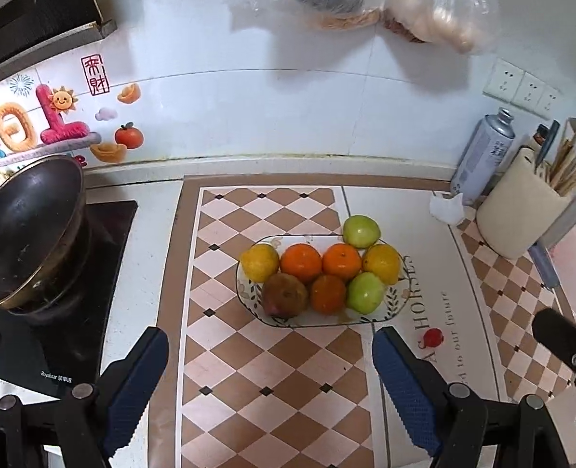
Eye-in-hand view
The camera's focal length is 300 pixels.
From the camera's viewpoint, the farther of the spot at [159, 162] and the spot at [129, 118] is the spot at [159, 162].
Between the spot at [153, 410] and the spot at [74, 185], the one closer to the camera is the spot at [153, 410].
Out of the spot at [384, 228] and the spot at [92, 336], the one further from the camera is the spot at [384, 228].
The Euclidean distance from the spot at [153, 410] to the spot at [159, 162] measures 0.466 m.
